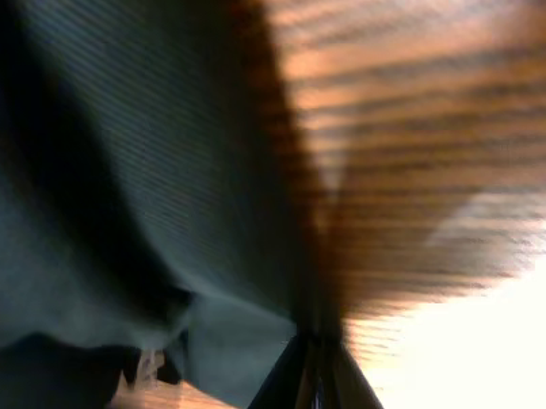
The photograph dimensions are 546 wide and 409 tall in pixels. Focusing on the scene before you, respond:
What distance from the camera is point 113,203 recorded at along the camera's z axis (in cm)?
9.3

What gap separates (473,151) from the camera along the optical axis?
2.49 inches

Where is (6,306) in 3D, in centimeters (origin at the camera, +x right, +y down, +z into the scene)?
(-6.6, 2.5, 11.6)

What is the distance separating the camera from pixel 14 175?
0.09m

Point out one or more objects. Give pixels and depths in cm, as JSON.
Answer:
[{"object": "dark fabric", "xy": [49, 201], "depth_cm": 9.5}]

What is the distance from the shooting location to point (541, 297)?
73 mm

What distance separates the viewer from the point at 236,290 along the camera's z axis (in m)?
0.10

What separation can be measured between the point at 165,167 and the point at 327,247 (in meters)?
0.04

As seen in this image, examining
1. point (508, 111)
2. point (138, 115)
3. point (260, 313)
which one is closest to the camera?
point (508, 111)

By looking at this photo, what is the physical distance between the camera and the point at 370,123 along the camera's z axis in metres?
0.07

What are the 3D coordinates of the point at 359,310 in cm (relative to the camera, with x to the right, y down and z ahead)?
(2.0, 2.4, 9.8)

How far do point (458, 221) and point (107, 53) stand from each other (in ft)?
0.21

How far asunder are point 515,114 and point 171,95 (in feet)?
0.18

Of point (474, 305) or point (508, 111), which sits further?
point (474, 305)

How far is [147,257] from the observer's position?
0.10 metres

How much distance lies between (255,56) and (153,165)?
0.03 metres

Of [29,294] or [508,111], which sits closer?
[508,111]

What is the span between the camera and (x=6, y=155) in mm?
88
